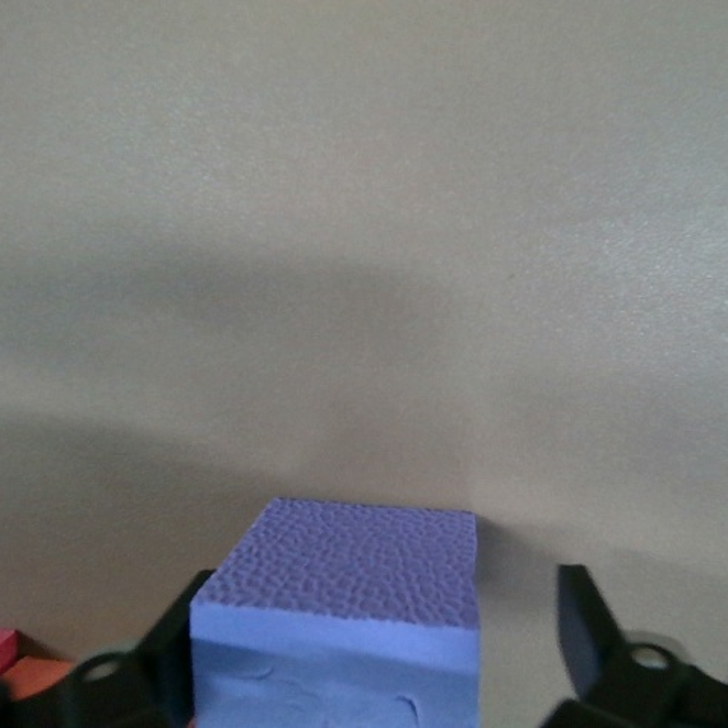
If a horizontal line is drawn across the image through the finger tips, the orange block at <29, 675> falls below it.
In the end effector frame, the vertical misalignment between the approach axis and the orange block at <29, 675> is 0.04m down.
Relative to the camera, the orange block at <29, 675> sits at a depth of 0.18m.
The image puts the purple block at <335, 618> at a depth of 0.11m.
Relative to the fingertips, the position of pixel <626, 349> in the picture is higher.
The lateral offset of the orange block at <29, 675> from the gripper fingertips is 0.11m to the left.
